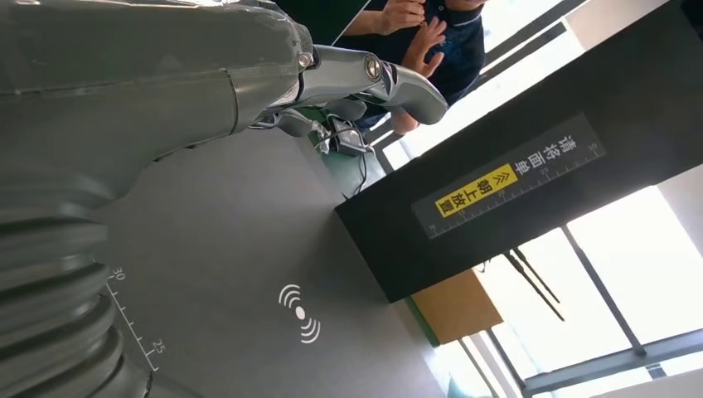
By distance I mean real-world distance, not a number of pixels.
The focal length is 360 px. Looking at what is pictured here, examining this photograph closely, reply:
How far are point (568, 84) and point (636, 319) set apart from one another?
2582 millimetres

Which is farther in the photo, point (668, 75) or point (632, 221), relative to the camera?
point (632, 221)

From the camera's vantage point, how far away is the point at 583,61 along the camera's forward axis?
0.363 meters

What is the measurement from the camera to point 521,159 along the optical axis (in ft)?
1.296

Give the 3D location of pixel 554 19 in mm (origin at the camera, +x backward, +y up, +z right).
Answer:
(-2341, 1211, 1334)

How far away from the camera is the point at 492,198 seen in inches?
16.15

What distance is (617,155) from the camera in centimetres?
36.3

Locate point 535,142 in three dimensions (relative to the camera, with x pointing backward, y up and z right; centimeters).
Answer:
(-38.7, 6.5, 20.0)

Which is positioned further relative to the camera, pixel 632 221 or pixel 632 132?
pixel 632 221

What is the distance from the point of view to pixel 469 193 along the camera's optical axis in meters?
0.419

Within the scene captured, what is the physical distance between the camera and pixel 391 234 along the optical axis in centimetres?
46.0

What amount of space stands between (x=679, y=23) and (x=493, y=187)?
222 mm

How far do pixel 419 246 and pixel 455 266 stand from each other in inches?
1.96

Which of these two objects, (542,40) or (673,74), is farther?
(542,40)

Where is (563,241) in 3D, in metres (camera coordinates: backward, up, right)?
(-2.293, -0.256, 1.361)

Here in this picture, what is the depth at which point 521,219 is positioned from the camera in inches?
15.87

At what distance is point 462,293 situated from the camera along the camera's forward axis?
58.5cm

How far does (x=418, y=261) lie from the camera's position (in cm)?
45.2

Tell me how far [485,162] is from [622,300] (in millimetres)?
2492

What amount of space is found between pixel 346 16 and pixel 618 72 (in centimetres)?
33.8

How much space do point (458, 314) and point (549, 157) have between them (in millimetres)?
318
